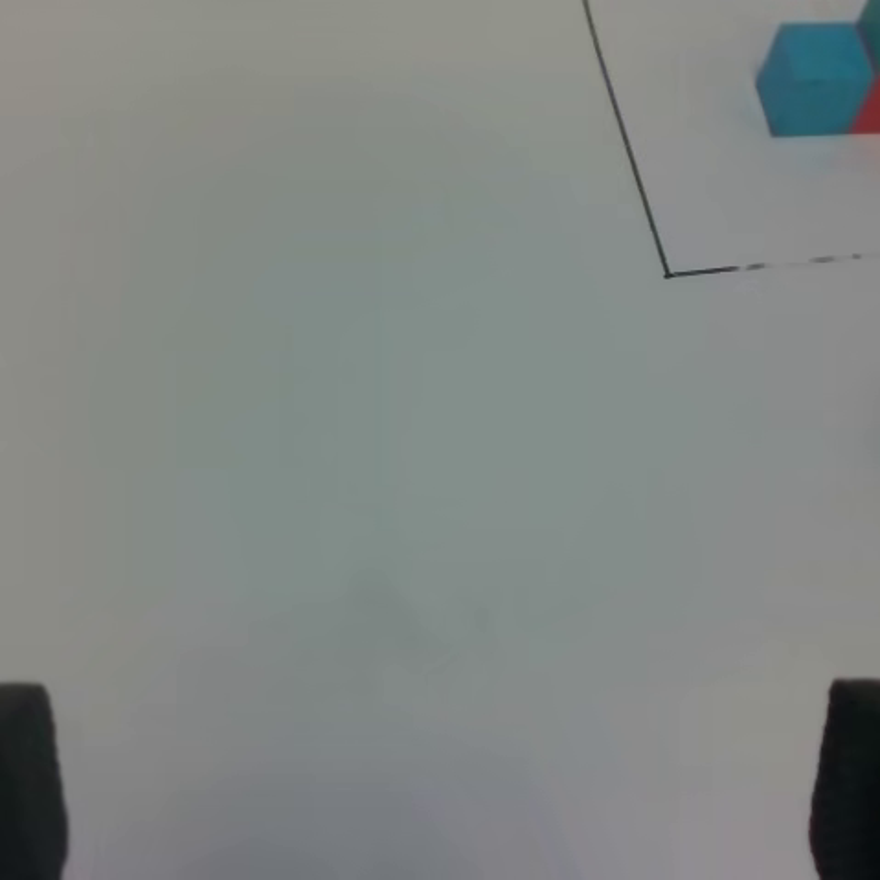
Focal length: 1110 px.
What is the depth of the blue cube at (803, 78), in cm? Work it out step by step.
Actual span ≈ 5.8 cm
Opposite edges: (757, 78), (873, 78)
Apparent span = 873 - 757 = 116 px
Depth = focal length * actual span / apparent span = 1110 * 5.8 / 116 = 55.5 cm
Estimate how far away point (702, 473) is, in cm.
48.1
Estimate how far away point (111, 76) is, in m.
0.590
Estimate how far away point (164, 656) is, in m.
0.431
